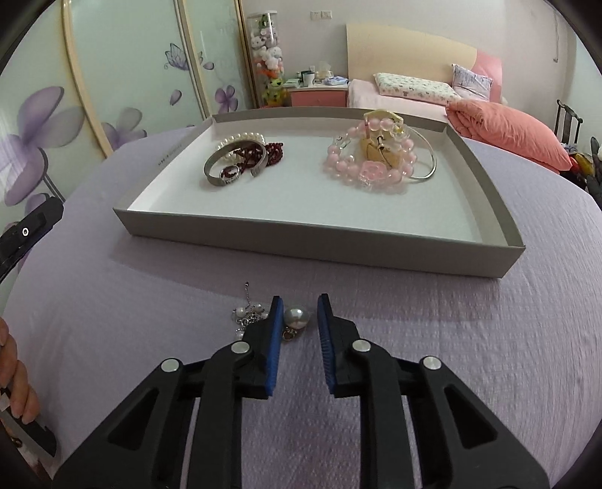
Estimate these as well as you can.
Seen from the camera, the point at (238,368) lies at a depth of 2.7in.
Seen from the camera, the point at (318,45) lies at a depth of 56.3in.
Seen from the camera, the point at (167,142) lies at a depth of 13.2in.
